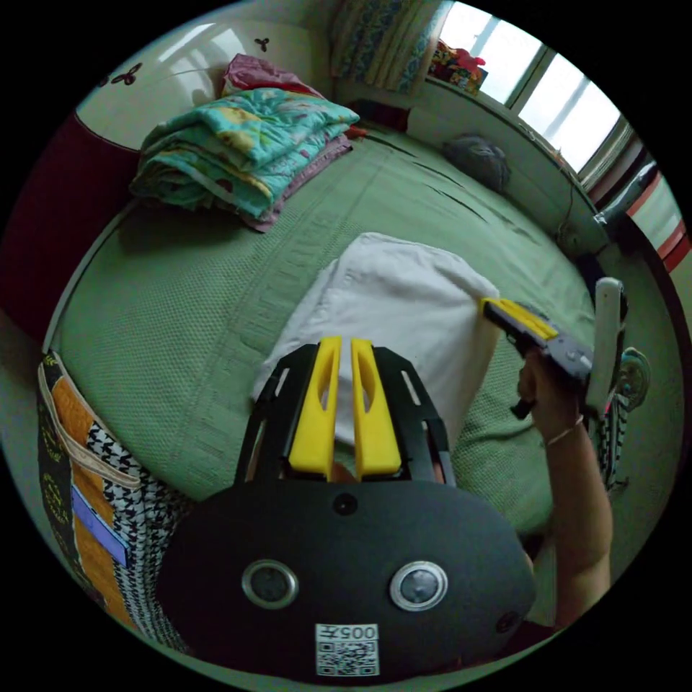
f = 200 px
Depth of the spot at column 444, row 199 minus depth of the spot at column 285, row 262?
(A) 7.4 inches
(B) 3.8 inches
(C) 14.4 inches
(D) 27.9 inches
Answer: A
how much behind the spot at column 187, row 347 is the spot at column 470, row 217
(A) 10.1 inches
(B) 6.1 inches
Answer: A
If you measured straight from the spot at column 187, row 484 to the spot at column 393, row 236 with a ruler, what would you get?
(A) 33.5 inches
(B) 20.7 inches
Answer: B
